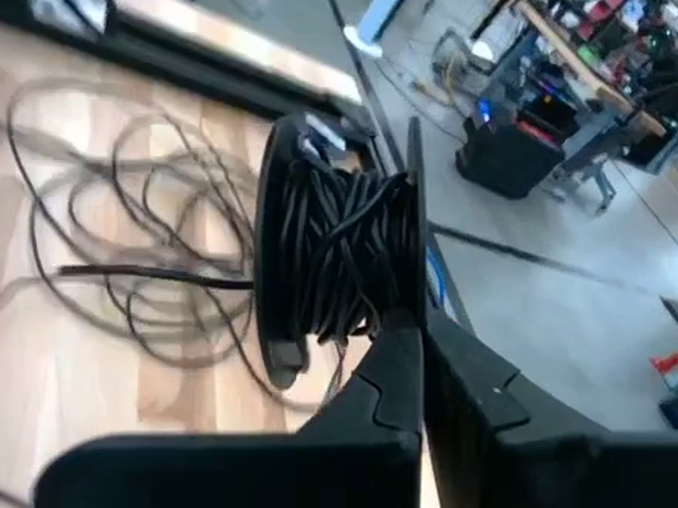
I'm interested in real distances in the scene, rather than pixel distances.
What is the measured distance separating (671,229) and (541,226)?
222.3 centimetres

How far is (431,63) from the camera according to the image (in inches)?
144.42

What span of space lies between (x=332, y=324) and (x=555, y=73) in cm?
353.2

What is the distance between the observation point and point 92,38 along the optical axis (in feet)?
1.395

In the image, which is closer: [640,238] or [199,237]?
[199,237]

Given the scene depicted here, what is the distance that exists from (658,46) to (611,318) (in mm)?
1782

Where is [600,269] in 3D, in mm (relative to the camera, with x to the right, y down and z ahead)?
(1607, 94, 2921)

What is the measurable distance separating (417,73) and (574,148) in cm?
117.2

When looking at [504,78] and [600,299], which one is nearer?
[600,299]

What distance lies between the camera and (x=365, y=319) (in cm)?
12.8

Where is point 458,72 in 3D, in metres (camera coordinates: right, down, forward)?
(0.919, -1.390, 3.696)

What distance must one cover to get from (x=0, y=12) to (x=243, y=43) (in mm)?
258

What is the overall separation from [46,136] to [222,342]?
0.194 metres

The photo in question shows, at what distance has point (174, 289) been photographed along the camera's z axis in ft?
1.084

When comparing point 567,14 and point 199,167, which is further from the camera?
point 567,14

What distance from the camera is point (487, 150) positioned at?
2648 mm

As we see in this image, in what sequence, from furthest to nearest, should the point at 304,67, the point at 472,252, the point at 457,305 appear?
the point at 472,252, the point at 457,305, the point at 304,67

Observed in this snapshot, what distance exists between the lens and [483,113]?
10.215ft

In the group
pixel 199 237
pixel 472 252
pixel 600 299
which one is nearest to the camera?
pixel 199 237

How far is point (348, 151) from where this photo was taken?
1.826ft

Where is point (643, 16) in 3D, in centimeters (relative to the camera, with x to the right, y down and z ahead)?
(198.8, -155.4, 305.3)

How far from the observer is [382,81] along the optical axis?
2.997 metres

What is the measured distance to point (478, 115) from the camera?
3133 mm
